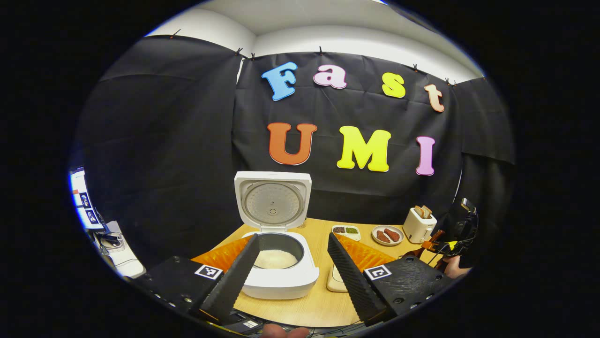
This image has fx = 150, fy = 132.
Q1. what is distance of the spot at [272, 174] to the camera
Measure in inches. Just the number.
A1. 16.3

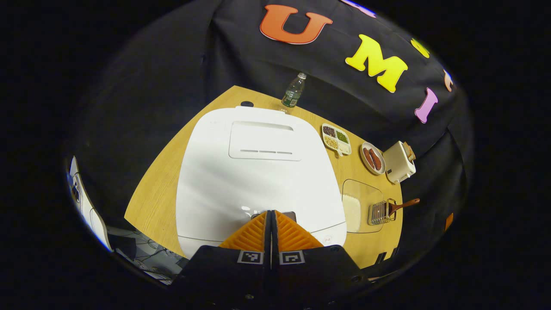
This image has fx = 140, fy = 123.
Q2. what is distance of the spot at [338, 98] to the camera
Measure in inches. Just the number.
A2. 22.4

